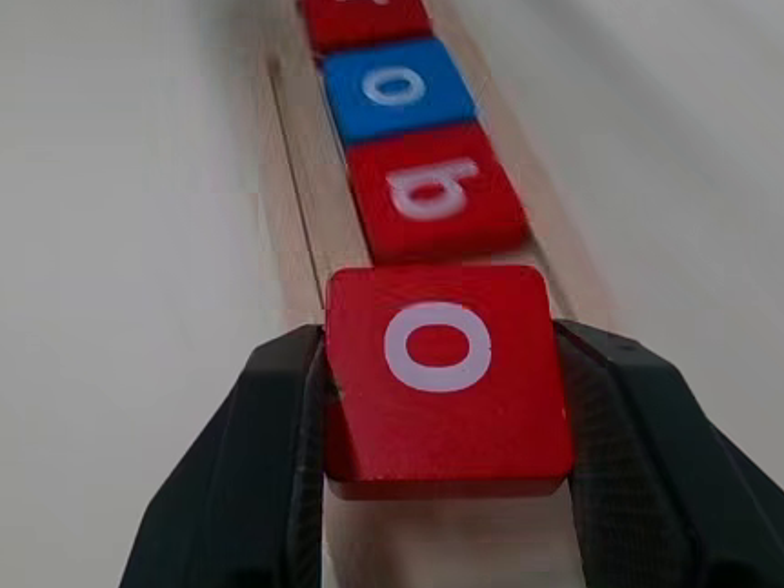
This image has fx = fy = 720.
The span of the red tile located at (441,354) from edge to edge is 29 mm.
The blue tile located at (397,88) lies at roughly 166 mm from the camera.
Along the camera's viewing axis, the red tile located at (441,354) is 96 mm out.
